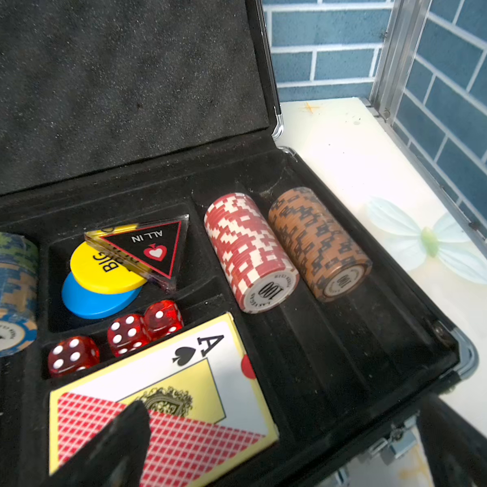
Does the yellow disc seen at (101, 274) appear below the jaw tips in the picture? No.
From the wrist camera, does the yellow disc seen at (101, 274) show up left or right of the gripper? Hmm, left.
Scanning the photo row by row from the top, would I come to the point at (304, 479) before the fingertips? No.
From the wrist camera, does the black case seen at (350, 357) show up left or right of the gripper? Hmm, right.
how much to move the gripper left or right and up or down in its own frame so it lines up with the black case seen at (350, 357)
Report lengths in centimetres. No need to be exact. You'd move 4 cm right and 4 cm down.
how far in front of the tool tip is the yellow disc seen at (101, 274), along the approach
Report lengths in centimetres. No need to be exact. Approximately 9 cm.
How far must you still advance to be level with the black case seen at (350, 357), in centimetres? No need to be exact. About 5 cm.
